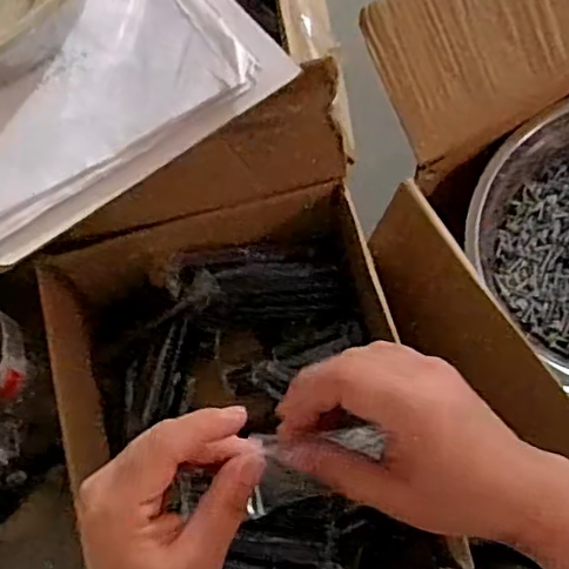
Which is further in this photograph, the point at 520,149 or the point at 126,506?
the point at 520,149

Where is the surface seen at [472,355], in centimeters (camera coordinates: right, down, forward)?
(14.3, 5.5, 54.0)

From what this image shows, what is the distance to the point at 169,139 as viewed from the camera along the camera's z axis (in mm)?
437

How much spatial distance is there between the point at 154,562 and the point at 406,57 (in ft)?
1.368

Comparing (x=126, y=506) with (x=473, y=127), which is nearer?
(x=126, y=506)

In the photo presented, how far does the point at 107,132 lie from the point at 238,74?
8.6 centimetres

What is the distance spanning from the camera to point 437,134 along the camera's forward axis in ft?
1.896

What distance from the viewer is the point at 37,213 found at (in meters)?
0.424

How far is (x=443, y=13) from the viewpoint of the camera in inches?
22.31

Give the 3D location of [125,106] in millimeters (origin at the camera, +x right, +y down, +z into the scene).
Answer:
(-96, -106, 449)

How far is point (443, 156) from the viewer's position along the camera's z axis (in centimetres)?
58.8

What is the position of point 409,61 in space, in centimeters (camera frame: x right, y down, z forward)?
(9.7, -17.0, 56.6)

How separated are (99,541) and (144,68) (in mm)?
284

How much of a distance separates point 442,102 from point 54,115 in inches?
11.56

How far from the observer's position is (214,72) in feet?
1.474

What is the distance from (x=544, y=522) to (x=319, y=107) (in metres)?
0.304

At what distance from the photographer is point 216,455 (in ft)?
1.123

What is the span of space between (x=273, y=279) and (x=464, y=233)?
0.164 meters

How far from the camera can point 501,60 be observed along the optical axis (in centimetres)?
57.8

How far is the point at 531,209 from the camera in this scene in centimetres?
63.5
